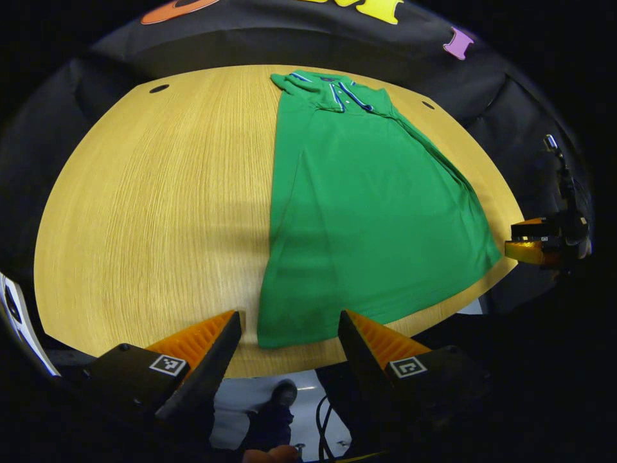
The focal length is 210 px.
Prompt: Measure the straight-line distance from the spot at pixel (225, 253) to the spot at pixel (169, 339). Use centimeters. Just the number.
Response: 9.6

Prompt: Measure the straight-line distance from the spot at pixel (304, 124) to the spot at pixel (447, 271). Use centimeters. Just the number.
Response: 28.3

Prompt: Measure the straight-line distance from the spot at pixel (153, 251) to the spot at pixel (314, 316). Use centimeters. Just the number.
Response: 15.8

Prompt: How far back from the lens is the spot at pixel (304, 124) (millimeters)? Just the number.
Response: 255

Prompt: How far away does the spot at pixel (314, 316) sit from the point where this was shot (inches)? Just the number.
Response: 6.0

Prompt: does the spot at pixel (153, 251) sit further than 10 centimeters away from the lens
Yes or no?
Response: yes

